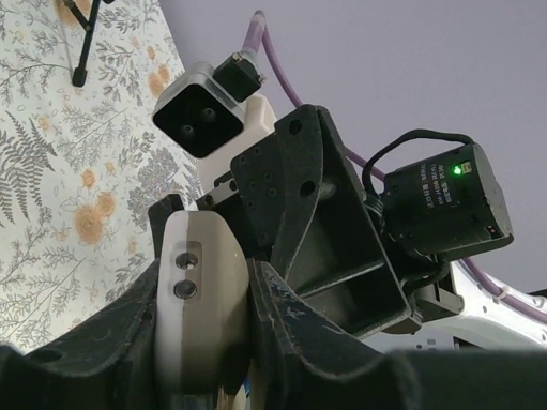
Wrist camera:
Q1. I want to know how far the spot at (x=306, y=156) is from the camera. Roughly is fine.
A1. Roughly 8 inches.

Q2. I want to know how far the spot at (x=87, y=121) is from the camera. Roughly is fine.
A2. Roughly 21 inches.

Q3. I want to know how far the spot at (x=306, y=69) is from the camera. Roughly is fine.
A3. Roughly 30 inches.

